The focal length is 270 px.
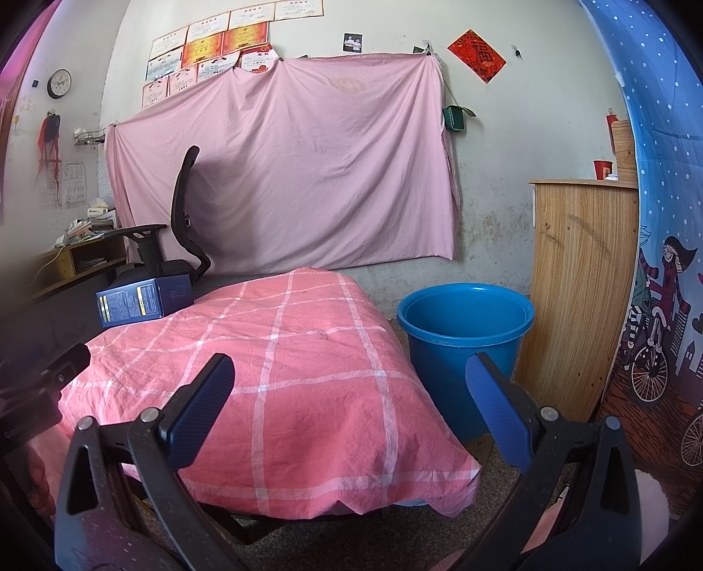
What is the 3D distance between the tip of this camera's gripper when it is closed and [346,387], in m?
0.10

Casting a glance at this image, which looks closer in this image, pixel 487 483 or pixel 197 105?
pixel 487 483

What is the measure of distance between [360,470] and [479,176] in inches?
61.49

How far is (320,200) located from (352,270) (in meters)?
0.40

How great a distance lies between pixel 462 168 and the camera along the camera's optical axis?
1.30m

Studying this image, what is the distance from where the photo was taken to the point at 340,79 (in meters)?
1.10

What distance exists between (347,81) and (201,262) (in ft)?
3.74

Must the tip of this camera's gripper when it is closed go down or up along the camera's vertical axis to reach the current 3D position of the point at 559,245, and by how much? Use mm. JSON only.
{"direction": "up", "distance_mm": 135}

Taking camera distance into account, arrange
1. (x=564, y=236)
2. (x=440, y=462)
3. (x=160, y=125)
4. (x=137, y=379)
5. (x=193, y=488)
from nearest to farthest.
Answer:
(x=193, y=488), (x=440, y=462), (x=137, y=379), (x=564, y=236), (x=160, y=125)

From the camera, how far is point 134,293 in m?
0.40

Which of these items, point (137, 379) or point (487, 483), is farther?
point (487, 483)

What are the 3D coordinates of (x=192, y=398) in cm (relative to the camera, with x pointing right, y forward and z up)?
(-5.3, 7.5, -4.0)

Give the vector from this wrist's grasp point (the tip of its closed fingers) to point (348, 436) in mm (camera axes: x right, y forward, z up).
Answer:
(0, 38, -74)

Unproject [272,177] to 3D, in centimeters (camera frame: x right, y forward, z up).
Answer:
(-36.6, 122.0, 50.4)

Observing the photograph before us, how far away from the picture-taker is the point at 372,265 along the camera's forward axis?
141.4cm

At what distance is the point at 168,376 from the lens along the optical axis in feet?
0.83

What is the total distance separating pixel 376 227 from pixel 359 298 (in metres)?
0.92

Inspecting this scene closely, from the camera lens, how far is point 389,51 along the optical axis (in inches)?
42.72

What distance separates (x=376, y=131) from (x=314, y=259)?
2.379ft

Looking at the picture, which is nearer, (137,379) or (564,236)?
(137,379)

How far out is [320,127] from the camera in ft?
3.87

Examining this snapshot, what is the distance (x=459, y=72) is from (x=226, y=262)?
1.73 meters

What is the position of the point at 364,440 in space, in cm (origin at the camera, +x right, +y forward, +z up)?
(1.2, 16.3, -11.0)

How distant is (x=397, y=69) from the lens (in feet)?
3.58

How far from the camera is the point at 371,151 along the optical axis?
121.4cm

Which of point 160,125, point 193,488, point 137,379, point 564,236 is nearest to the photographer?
point 193,488

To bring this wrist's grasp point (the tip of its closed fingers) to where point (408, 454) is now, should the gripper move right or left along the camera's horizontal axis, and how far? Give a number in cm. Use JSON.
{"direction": "right", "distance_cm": 4.3}
